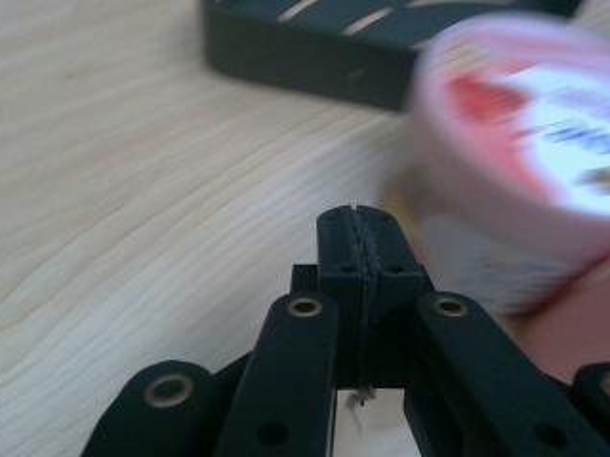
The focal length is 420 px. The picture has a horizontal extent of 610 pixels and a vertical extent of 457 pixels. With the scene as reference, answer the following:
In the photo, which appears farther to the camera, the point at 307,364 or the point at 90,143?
the point at 90,143

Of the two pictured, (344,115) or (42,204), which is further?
(344,115)

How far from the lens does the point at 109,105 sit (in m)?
0.212

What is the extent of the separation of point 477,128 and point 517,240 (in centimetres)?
3.6

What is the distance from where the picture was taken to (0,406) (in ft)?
0.441

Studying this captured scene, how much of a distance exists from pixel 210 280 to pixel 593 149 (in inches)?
5.49

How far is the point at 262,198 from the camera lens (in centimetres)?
18.9

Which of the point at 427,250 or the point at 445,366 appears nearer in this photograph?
the point at 445,366

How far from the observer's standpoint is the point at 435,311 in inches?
2.89

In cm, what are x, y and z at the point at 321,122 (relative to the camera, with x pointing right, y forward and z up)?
(0.9, 22.0, 5.6)

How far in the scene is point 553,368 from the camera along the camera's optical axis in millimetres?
138

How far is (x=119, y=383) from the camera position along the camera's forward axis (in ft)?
0.463

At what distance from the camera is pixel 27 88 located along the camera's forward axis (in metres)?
0.214

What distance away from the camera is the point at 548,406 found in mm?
51

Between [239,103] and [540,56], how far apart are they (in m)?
0.142

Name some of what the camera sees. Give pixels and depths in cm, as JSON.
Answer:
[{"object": "pink-rimmed tub", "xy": [569, 143], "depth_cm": 12.4}]

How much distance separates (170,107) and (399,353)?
18.3 centimetres

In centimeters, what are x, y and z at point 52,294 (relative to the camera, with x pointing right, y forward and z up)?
(-9.5, 15.6, -2.5)
